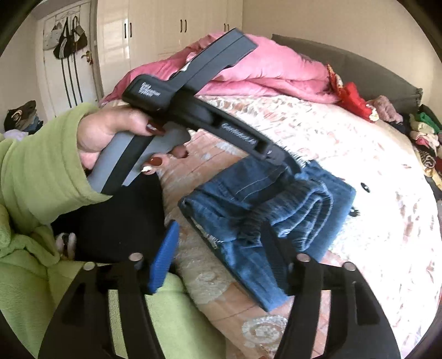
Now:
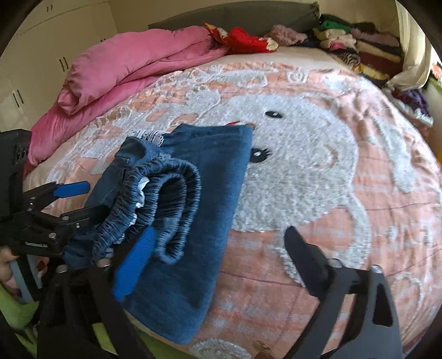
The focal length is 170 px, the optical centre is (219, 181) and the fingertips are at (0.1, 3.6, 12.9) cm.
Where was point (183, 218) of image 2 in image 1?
[316, 228]
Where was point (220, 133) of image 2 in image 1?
[340, 184]
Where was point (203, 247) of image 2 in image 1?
[313, 250]
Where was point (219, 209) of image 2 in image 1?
[329, 232]
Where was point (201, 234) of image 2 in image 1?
[315, 242]
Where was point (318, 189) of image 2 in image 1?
[374, 250]
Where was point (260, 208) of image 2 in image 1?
[344, 244]
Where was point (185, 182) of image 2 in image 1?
[321, 206]
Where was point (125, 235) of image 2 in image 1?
[283, 219]
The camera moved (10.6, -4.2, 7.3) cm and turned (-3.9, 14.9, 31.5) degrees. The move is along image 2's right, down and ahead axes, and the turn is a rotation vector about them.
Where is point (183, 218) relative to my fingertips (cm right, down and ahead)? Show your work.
Same point in image 1: (316, 228)
Lens distortion: too large to triangulate
Depth by eye ≈ 13.2 cm
Right of the camera ≈ -2.9 cm
Down from the camera ≈ 3.0 cm
Offset = (right, down, depth) − fingertips = (-2.9, 3.0, 13.2) − (0.1, 3.6, 12.9) = (-3.0, -0.6, 0.3) cm
Would closing now pinch that exact spot? maybe
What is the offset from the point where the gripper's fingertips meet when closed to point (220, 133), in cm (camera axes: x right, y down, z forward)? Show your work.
Same point in image 1: (340, 184)
Lens distortion: too large to triangulate
Depth by eye ≈ 19.5 cm
Right of the camera ≈ 0.2 cm
Down from the camera ≈ -5.7 cm
Offset = (right, down, depth) − fingertips = (0.2, -5.7, 19.5) − (0.1, 3.6, 12.9) = (0.1, -9.3, 6.6) cm
Would closing now pinch that exact spot? no
